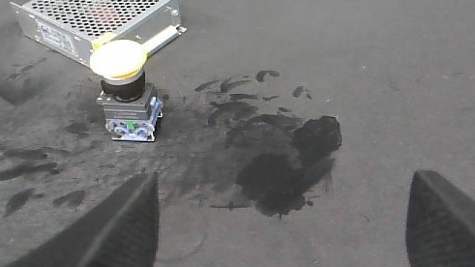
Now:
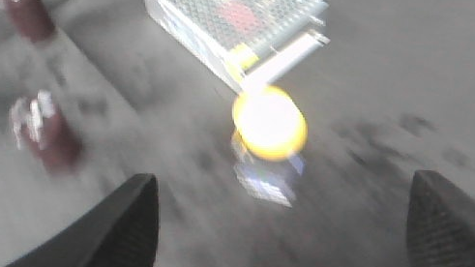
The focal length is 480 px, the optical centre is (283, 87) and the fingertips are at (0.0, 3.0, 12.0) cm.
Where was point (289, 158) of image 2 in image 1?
[148, 99]
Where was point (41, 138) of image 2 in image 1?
out of view
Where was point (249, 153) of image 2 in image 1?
[107, 93]
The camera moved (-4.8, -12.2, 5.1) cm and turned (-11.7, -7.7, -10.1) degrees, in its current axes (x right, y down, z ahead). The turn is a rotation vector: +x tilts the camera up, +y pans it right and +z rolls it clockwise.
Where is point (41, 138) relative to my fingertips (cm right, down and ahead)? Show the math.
Same point in image 1: out of view, so can't triangulate
Depth by eye ≈ 30.4 cm
Right of the camera = (x − centre x) × depth ÷ focal length = (41 − 283) × 30.4 ÷ 480 = -15.3 cm
Down from the camera = (y − centre y) × depth ÷ focal length = (138 − 87) × 30.4 ÷ 480 = 3.2 cm
Offset = (right, down, depth) − fingertips = (-15.3, 3.2, 30.4) − (0.0, 3.0, 12.0) = (-15.3, 0.2, 18.4) cm
Between the fingers? no
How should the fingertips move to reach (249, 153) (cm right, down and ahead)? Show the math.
Same point in image 1: (107, 93)
Lens distortion: small
Without the rotation = (107, 93) rotated by (11.7, 7.7, 10.1) degrees = (184, -29)
Parallax in y = -29 − 153 = -182 px
Pixels from centre = -29 − 87 = -116 px
Depth = (focal length × move down − pixels from centre × move ahead) ÷ parallax = (480 × (-12.2) − (-116) × 5.1) ÷ (-182) = (-5856 − (-591.6)) ÷ (-182) = -5264.4 ÷ (-182) = 28.9 cm
Right of the camera = (x − centre x) × depth ÷ focal length = (249 − 283) × 28.9 ÷ 480 = -2.0 cm
Down from the camera = (y − centre y) × depth ÷ focal length = (153 − 87) × 28.9 ÷ 480 = 4.0 cm
Offset = (right, down, depth) − fingertips = (-2.0, 4.0, 28.9) − (0.0, 3.0, 12.0) = (-2.0, 1.0, 16.9) cm
Between the fingers? no
